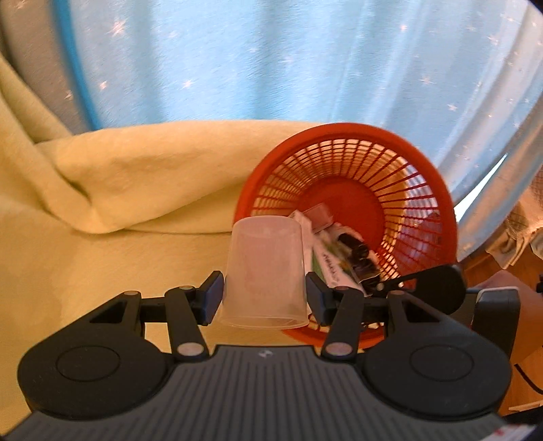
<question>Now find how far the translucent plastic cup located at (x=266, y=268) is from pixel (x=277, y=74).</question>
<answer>355 millimetres</answer>
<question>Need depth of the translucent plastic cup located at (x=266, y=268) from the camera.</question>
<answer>139 millimetres</answer>
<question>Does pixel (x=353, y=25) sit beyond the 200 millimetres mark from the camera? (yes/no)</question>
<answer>Yes</answer>
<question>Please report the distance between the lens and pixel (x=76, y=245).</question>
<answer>332 millimetres</answer>
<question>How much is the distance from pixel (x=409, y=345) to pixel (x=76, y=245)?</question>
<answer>447 millimetres</answer>
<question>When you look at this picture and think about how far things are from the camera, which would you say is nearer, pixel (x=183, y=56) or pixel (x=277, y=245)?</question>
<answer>Pixel (x=277, y=245)</answer>
